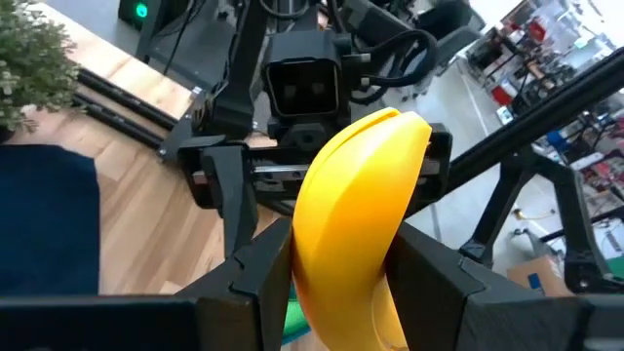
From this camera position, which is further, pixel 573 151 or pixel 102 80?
pixel 573 151

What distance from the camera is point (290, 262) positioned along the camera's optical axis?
9.1 cm

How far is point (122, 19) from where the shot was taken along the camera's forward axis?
1866 mm

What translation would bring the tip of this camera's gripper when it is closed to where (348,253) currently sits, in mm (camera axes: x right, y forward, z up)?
(-1, -23, -2)

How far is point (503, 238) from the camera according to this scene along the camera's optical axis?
338.7cm

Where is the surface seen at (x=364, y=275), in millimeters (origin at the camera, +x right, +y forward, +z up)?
(14, 89, -28)

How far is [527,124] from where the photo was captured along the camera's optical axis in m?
0.423

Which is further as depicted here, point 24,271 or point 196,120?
point 196,120

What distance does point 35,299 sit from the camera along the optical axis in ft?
0.114

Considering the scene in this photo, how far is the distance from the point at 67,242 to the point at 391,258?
468 millimetres

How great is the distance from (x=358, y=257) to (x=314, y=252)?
0.040ft

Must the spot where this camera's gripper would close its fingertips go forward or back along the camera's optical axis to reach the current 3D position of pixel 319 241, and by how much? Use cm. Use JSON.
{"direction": "back", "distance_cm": 2.4}

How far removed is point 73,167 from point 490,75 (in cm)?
601.0

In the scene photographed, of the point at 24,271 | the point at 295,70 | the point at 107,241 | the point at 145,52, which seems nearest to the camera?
the point at 295,70

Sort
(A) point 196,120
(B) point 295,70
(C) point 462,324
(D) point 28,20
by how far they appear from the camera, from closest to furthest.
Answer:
(C) point 462,324 → (B) point 295,70 → (D) point 28,20 → (A) point 196,120

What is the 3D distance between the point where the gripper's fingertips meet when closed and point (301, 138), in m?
0.117

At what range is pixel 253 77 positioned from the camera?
48.3 centimetres

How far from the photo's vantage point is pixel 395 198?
8.5 centimetres

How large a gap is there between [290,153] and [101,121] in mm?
469

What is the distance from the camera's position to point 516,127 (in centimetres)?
43.4

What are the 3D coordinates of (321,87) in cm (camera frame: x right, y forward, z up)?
(0.5, 20.2, 5.8)

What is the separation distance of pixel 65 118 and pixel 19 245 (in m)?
0.221

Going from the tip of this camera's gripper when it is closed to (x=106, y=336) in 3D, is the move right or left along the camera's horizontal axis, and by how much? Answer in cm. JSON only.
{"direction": "left", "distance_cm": 3.4}

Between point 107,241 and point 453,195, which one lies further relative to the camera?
point 453,195

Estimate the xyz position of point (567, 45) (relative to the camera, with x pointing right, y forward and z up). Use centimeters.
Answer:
(363.2, 446.9, 190.0)

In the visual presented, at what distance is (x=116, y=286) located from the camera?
0.417 meters

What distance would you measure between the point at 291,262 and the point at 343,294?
18 mm
